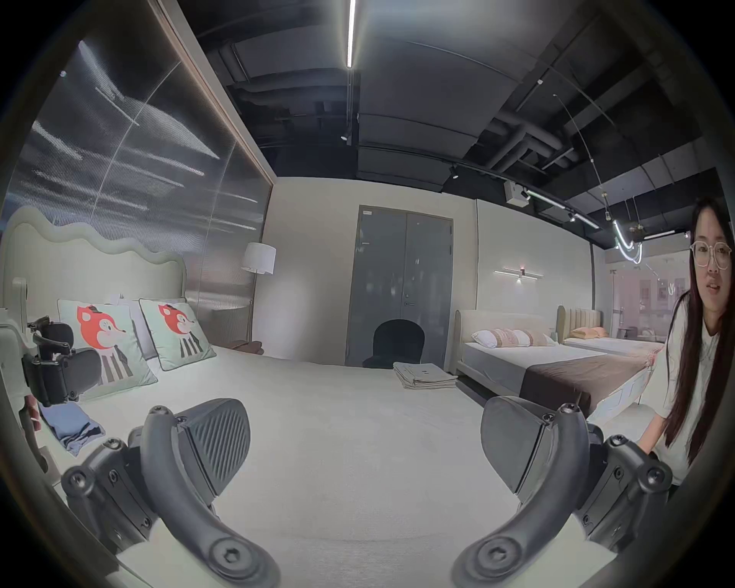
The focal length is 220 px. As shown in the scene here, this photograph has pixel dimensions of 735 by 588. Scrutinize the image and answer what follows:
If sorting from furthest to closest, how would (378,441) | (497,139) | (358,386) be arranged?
(497,139) → (358,386) → (378,441)

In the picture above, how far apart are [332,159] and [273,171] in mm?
957

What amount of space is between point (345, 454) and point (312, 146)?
398.5 cm

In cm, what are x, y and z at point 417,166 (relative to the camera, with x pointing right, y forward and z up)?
(66.7, 256.8, 173.4)

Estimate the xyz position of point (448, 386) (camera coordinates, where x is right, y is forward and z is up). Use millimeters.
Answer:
(434, 1048, -487)

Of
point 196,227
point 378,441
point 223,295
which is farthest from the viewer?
point 223,295

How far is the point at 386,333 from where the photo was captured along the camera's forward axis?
2.093m

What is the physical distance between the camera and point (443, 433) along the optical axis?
60.6 centimetres

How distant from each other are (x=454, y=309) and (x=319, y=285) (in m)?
1.957

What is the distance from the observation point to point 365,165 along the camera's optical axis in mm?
2692

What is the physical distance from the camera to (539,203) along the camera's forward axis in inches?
126.35

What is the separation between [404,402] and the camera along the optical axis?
85.3cm

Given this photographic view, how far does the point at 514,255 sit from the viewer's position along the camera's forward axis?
311.6cm

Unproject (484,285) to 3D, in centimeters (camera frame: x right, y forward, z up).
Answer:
(181.7, 306.8, 15.7)

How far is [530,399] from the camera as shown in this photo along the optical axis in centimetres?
131.1

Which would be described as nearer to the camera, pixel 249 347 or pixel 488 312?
pixel 249 347

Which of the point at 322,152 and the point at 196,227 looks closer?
the point at 196,227

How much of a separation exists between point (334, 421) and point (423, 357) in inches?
101.19

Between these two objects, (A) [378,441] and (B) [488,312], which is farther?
(B) [488,312]

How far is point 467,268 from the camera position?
3072 millimetres

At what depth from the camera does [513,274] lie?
3.087 meters

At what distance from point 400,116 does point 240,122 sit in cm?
169.5

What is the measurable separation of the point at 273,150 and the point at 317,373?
12.406 feet
